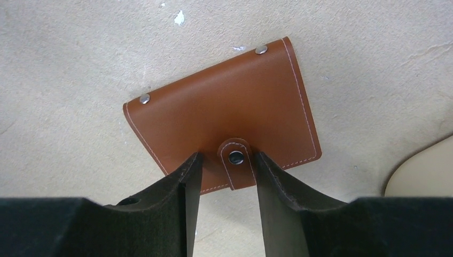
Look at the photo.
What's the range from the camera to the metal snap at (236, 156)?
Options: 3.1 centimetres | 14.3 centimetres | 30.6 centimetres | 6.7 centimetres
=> 14.3 centimetres
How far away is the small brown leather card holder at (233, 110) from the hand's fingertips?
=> 3.1 centimetres
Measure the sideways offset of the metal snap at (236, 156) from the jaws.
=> 0.5 centimetres to the right
